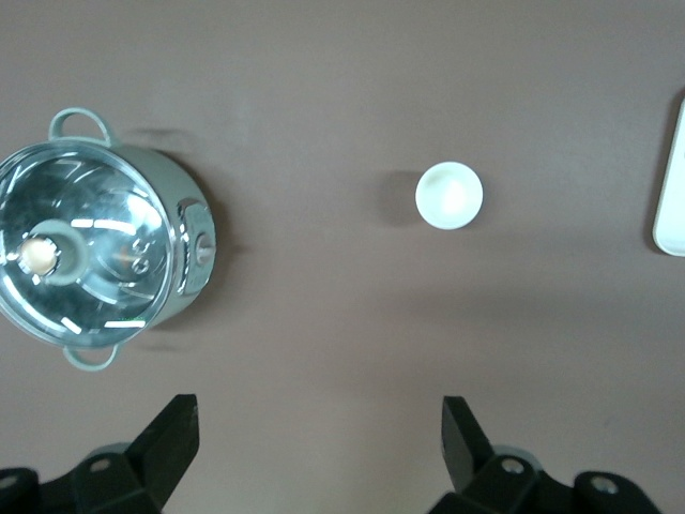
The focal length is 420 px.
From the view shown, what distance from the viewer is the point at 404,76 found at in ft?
1.78

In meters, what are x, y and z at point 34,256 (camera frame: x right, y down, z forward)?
(-0.316, -0.005, 0.418)

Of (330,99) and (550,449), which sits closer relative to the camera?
(330,99)

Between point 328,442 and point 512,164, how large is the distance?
1.603ft

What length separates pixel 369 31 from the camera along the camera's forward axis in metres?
0.54

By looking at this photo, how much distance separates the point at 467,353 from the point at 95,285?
504 millimetres

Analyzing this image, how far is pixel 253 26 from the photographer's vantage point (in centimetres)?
54.5

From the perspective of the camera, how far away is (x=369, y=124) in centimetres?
55.7

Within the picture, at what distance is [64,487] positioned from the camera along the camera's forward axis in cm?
10.3

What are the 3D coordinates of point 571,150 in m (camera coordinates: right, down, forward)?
(0.298, -0.147, 0.546)

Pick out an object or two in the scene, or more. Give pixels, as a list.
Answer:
- tray (672, 193)
- glass lid (96, 268)

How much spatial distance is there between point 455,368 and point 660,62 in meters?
0.48

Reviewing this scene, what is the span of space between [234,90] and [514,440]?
2.119ft

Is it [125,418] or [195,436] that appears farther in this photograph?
[125,418]

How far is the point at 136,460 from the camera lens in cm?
11.5

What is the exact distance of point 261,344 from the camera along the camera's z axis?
619 millimetres

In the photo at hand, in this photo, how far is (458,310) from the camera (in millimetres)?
592

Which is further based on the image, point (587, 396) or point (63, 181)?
point (587, 396)
